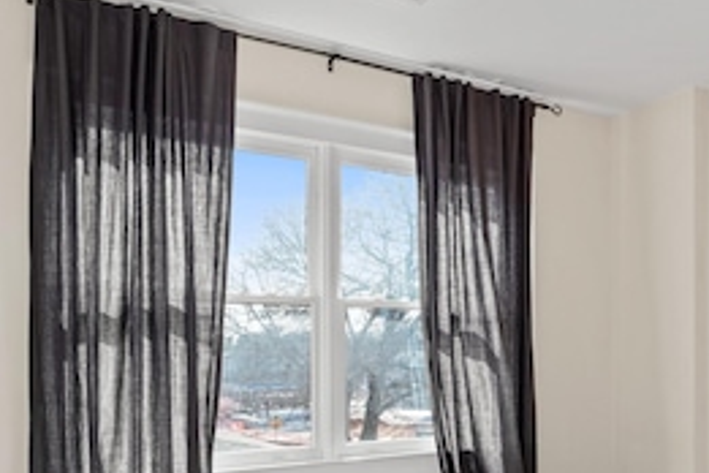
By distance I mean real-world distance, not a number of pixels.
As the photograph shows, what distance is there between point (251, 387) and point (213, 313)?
1.41ft

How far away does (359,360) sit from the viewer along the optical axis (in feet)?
12.1

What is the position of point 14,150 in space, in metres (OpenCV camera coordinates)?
(-1.11, -0.26, 3.14)

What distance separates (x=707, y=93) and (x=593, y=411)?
1753 mm

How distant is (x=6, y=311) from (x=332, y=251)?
1247 millimetres

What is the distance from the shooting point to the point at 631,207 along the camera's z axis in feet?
13.5

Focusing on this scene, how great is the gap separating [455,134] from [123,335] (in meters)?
1.69

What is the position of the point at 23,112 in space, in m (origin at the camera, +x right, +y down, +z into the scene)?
(-1.09, -0.40, 3.17)

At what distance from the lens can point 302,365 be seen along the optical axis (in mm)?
3559

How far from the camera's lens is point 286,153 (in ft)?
12.0

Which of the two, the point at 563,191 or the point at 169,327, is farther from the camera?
the point at 563,191

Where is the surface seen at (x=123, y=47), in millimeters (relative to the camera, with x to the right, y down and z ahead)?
(-769, -645, 3219)

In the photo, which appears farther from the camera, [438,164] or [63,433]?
[438,164]

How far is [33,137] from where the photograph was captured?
3067 mm

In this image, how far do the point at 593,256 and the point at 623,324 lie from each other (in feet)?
1.34

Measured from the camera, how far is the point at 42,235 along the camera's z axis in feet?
9.88

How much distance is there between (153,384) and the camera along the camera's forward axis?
3.07 meters

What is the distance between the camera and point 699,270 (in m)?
3.65

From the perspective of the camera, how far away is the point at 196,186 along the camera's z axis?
3261mm

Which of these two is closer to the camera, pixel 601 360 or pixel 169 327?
pixel 169 327

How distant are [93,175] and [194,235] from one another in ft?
1.24
